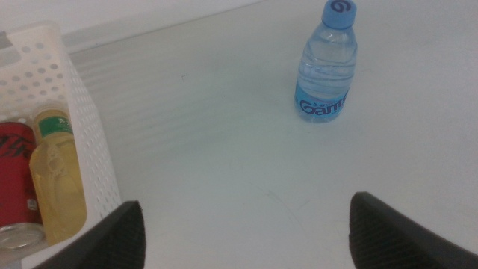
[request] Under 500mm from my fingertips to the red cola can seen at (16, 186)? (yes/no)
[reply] yes
